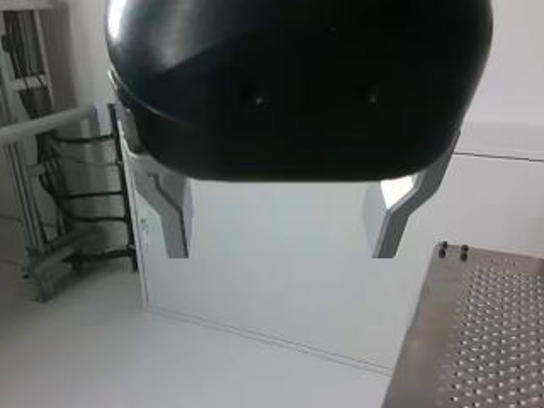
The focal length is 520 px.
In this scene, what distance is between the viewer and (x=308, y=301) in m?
1.566

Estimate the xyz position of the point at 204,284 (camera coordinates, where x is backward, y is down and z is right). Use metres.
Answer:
(-1.704, 0.270, -0.224)

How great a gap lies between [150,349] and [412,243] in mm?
886

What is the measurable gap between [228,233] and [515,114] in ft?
2.735

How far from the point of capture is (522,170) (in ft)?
3.913

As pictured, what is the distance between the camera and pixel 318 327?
62.44 inches

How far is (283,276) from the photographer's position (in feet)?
5.145

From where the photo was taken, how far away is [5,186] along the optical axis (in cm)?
224.1

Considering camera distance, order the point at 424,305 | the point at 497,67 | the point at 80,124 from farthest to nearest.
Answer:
the point at 80,124, the point at 497,67, the point at 424,305

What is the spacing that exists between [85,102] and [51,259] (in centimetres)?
61.6

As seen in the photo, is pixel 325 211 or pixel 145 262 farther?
pixel 145 262

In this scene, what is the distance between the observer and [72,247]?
203.5cm

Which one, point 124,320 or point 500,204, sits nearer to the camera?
point 500,204

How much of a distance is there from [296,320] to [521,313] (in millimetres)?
1000

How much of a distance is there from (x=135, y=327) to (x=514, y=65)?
1370 millimetres

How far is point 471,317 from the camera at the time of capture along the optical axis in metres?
0.656

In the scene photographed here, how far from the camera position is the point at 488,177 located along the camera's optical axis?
48.31 inches

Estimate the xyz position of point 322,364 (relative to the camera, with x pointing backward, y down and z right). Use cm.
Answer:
(-159.5, 49.7, 15.5)

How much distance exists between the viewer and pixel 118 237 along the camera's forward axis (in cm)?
206.8

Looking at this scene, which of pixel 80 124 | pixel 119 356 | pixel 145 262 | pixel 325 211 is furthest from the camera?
pixel 80 124

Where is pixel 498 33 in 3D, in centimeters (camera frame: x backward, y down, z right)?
(-116.5, -36.9, 49.0)

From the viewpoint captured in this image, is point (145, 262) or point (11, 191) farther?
point (11, 191)

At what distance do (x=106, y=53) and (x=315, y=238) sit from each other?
0.980 metres
